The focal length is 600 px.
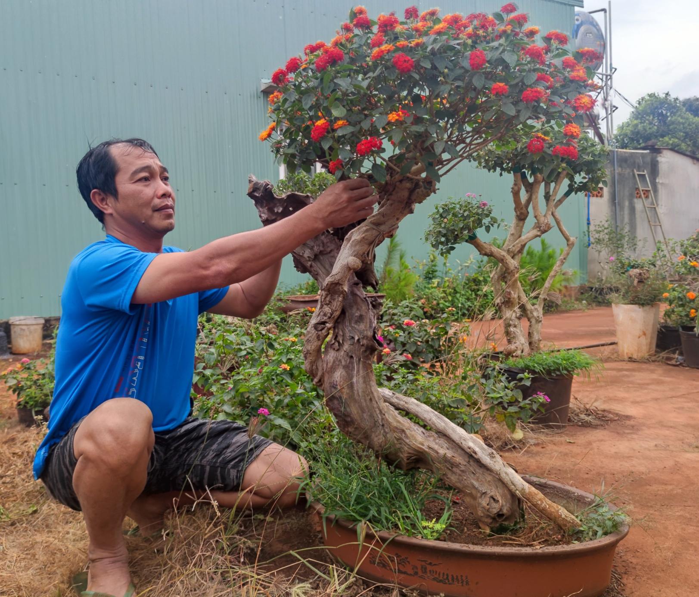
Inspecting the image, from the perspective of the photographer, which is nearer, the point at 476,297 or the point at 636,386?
the point at 636,386

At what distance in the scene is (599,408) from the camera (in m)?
4.59

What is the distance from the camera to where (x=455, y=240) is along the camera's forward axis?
526 centimetres

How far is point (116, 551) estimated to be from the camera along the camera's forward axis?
2.00m

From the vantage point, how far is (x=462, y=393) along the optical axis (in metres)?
3.28

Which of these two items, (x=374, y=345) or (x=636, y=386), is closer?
(x=374, y=345)

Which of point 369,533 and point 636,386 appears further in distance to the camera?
point 636,386

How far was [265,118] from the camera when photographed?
347 inches

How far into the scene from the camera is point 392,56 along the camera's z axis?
5.69 ft

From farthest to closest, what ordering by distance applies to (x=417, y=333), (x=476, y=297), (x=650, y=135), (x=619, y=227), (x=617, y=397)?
(x=650, y=135), (x=619, y=227), (x=476, y=297), (x=617, y=397), (x=417, y=333)

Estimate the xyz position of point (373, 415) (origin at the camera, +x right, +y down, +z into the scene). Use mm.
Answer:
(87, 423, 2164)

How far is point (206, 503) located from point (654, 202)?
14.6m

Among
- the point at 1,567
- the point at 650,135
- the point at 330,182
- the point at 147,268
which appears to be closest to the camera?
the point at 147,268

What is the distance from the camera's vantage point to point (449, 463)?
6.98 ft

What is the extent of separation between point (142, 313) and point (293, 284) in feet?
22.7

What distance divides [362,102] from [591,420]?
3.35 metres

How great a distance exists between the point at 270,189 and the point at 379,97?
0.75m

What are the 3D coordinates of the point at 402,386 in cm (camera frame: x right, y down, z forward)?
(28, 47, 320)

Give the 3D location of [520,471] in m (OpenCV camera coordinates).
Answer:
(0.92, 0.94, 3.24)

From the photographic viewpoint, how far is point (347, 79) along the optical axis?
5.73 feet

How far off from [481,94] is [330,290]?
800 mm

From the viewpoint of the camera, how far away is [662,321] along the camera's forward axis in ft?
23.3

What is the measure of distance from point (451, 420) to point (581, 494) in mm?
924
